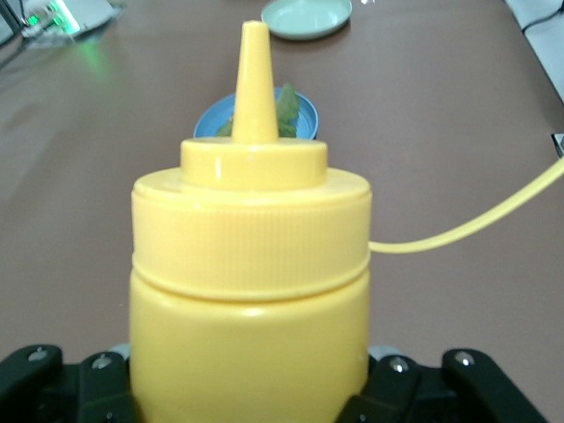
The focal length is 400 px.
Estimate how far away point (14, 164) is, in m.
0.682
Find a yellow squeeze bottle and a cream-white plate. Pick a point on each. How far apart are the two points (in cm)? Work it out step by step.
Yellow squeeze bottle: at (250, 288), depth ~ 7.9 cm
Cream-white plate: at (303, 15), depth ~ 89.1 cm
Gap across the image ~ 38.0 cm
Depth gap = 89.1 - 7.9 = 81.2 cm
Distance = sqrt(gap across the image**2 + depth gap**2) = sqrt(38.0**2 + 81.2**2) = 89.7 cm
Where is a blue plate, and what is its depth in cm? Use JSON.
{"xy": [220, 111], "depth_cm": 68.2}
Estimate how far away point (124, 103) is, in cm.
76.6
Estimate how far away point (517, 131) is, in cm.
58.8
